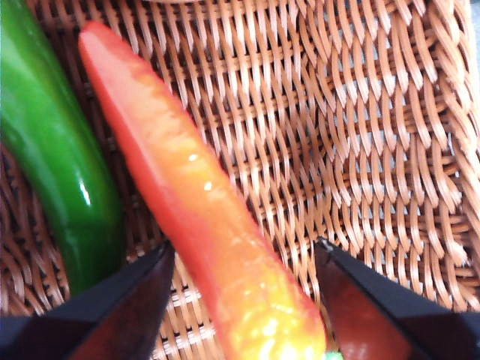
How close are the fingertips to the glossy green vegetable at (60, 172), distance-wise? Roughly 6.9 cm.
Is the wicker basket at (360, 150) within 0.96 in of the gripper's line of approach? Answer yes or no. No.
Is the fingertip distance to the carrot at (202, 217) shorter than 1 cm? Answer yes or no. No.
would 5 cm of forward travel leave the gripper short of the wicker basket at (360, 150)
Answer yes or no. No.
